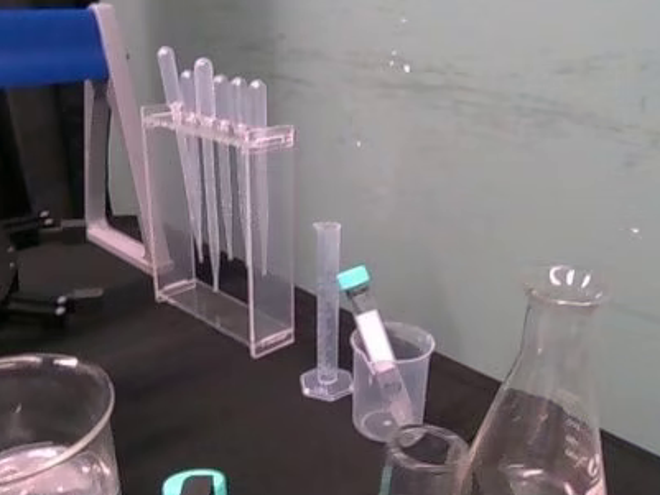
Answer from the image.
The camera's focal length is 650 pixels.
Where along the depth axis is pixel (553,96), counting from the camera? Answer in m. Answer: 0.703
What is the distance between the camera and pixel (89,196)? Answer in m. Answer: 0.772
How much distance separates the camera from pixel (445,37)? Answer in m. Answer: 0.786
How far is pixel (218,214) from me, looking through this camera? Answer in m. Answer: 0.601
